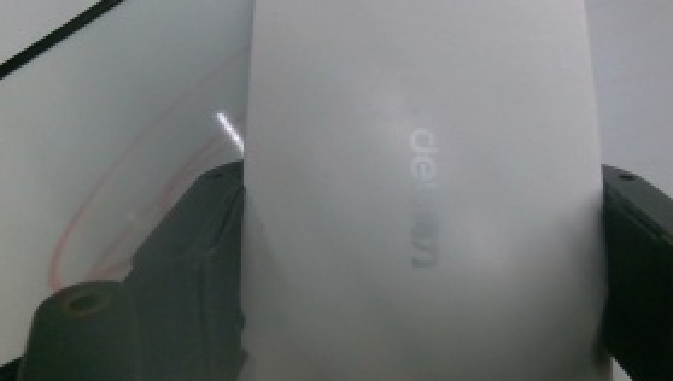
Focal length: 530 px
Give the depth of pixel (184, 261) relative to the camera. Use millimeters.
It's roughly 70 millimeters from the lens.

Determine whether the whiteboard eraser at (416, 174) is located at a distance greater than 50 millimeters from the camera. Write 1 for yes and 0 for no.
1

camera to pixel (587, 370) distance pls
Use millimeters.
Pixel (587, 370) sits about 83 millimeters away.

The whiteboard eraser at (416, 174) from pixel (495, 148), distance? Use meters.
The distance is about 0.014 meters.

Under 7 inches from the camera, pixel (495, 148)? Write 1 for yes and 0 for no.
1

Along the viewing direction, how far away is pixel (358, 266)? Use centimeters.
Close to 8.4 centimeters.

